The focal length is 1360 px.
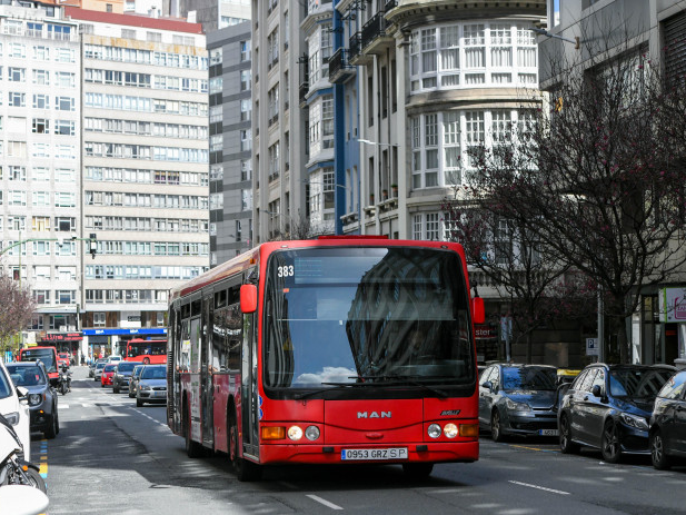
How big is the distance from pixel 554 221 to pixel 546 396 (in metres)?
3.70

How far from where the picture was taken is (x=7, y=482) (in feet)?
29.8

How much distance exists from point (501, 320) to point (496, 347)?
13.8 meters

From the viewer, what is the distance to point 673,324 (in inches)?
1369

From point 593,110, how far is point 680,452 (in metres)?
10.7

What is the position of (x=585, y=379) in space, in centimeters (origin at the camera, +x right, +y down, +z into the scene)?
(404, 204, 2281)

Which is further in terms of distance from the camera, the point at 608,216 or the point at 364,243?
the point at 608,216

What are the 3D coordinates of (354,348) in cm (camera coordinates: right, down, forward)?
(13, 103, 1548)

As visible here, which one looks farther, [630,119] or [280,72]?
[280,72]

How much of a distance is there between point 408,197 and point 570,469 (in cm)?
3311

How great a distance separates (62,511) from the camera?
46.6 ft

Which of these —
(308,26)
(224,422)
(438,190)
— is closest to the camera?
(224,422)

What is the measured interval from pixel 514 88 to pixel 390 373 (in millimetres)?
35447

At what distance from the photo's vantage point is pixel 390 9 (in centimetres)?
5380

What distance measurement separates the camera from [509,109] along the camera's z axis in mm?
49696

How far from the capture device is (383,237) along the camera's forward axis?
1654 centimetres

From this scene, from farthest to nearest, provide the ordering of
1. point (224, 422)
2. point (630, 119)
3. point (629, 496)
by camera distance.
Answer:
1. point (630, 119)
2. point (224, 422)
3. point (629, 496)

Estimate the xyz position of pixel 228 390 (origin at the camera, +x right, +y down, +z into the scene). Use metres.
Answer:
(-1.47, 1.72, 17.54)

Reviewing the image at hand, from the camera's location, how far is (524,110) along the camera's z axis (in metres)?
40.5

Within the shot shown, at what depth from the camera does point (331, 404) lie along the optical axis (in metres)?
15.4

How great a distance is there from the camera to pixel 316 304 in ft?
51.4

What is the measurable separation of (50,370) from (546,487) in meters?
40.4
